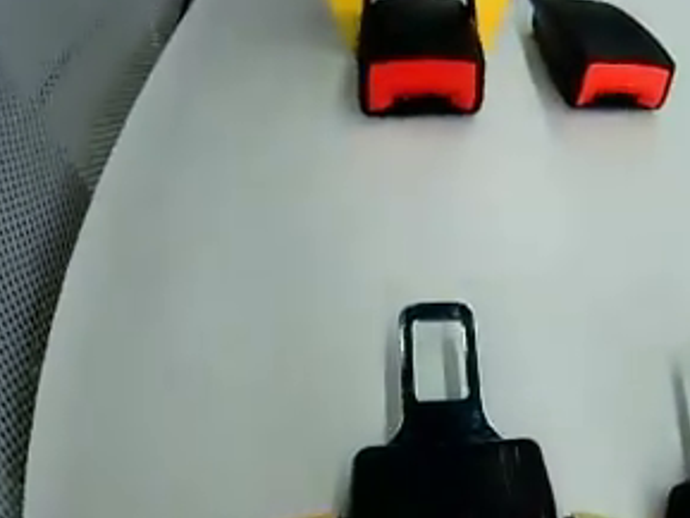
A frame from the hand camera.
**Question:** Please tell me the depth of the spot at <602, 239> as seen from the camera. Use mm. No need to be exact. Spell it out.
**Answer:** One hundred sixty-six millimetres

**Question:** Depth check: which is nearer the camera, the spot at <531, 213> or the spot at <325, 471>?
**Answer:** The spot at <325, 471>

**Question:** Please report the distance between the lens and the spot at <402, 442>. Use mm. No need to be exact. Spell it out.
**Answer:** One hundred twenty-four millimetres

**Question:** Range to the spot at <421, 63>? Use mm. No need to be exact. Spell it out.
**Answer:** One hundred eighty-four millimetres

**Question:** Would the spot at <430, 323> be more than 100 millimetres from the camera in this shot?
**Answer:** Yes

